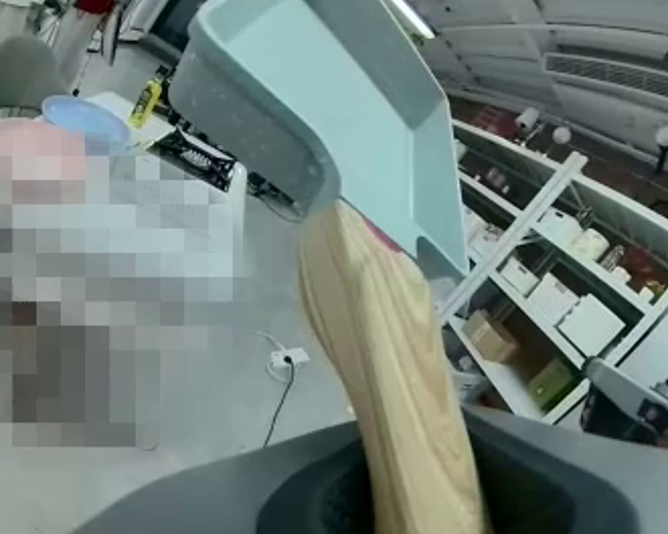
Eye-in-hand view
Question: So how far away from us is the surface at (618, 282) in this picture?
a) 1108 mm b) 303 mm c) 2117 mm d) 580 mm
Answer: a)

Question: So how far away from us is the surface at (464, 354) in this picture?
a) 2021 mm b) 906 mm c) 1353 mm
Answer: a)

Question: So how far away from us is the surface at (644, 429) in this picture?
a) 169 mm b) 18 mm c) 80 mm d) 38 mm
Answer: a)

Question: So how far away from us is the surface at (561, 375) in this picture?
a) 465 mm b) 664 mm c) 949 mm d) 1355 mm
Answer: d)

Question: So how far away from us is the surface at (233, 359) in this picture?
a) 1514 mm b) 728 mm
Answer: a)

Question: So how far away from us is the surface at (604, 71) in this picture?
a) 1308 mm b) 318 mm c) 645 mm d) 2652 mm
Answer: a)

